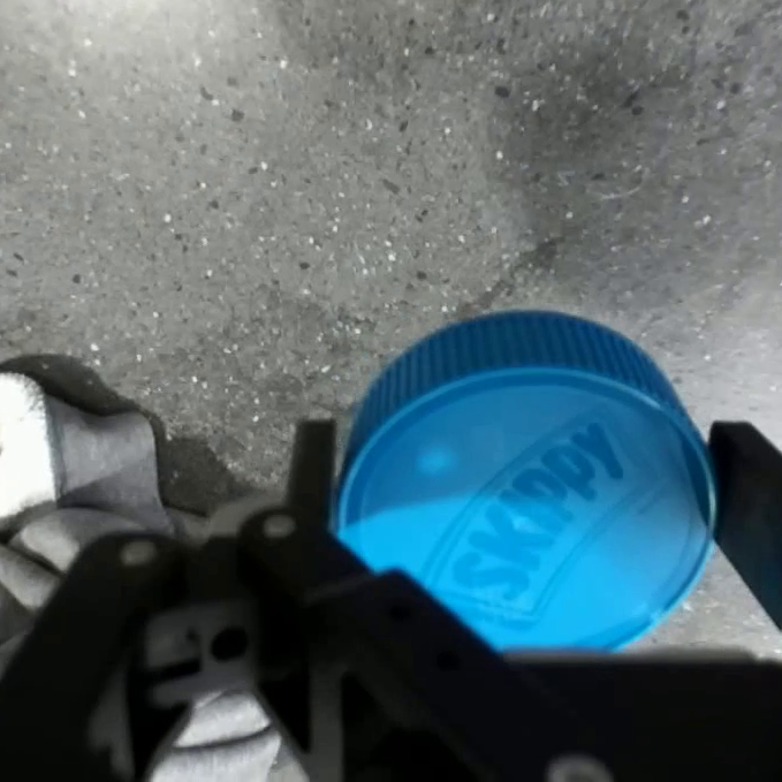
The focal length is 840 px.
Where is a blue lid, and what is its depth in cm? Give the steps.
Location: (526, 480)
Opposite edges: (380, 377), (696, 579)
Span in pixels = √((696 - 380)² + (579 - 377)²) = 375 px
True span ≈ 6.9 cm
Depth = focal length · true span / span in pixels = 840 · 6.9 / 375 = 15.5 cm
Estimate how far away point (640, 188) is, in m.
0.281
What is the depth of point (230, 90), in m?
0.267
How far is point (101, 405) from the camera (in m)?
0.335
